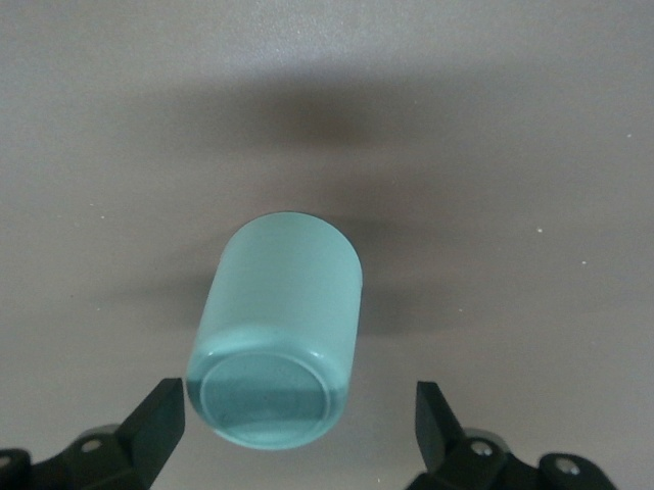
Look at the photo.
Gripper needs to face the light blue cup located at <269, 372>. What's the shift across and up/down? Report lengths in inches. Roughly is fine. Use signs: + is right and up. 0, 1
